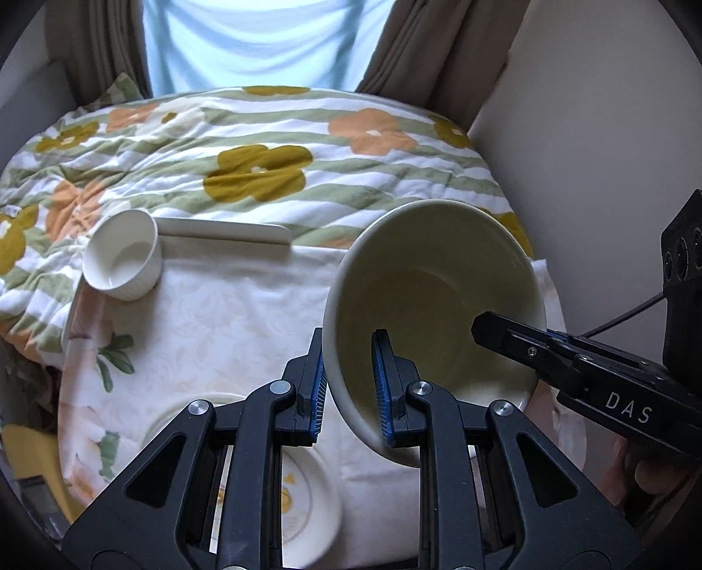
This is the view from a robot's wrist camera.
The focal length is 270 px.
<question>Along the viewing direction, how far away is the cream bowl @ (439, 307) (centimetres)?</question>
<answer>15.0 cm</answer>
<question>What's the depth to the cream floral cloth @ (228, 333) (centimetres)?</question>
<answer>28.7 cm</answer>
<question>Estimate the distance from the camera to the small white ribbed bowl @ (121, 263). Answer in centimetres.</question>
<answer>28.4 cm</answer>
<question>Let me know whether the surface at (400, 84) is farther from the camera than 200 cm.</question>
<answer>nope</answer>
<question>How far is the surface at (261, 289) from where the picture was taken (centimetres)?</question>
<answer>32.5 cm</answer>
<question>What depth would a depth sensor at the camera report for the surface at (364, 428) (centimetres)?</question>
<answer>8.5 cm</answer>
